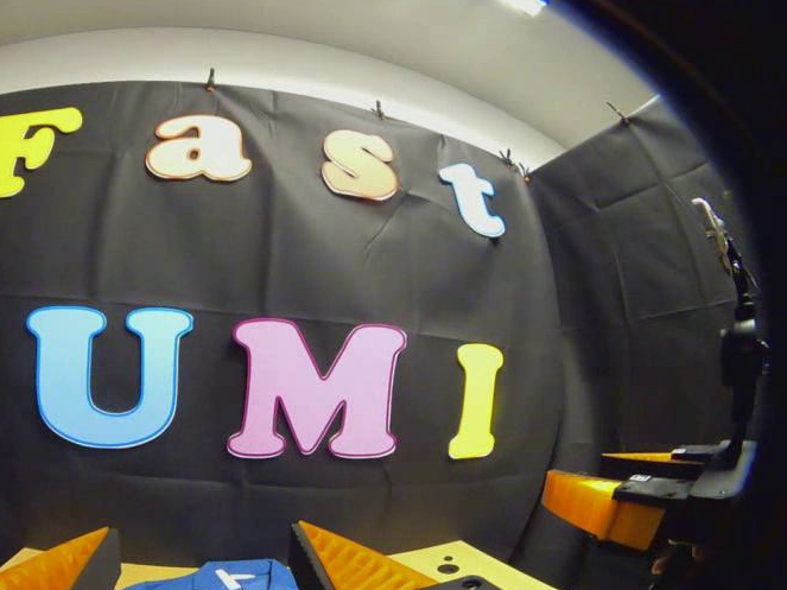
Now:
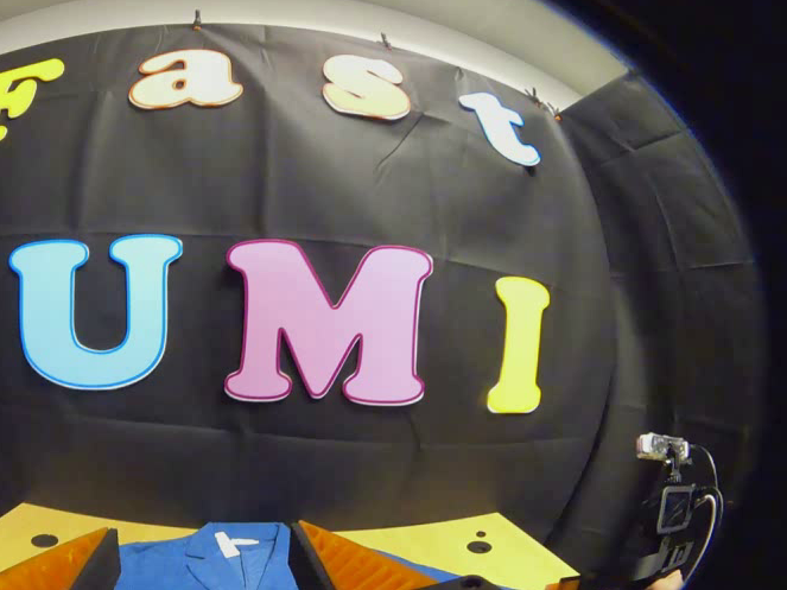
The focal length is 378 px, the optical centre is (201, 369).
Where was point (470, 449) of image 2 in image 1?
[434, 489]
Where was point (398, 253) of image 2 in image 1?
[378, 331]
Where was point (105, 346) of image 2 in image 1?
[119, 409]
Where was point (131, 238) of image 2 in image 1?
[146, 310]
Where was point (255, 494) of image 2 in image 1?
[250, 536]
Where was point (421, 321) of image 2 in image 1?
[395, 387]
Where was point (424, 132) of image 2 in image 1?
[406, 211]
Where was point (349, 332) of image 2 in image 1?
[335, 399]
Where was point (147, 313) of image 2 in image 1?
[160, 381]
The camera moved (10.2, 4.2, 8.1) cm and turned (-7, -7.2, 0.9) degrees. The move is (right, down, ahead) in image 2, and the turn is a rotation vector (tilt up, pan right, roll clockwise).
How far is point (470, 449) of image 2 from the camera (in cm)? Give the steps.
Match in image 1: (434, 489)
Lens distortion: too large to triangulate
Depth by eye ≈ 58.6 cm
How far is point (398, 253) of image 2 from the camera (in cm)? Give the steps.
Match in image 1: (378, 331)
Lens distortion: too large to triangulate
Depth by eye ≈ 54.9 cm
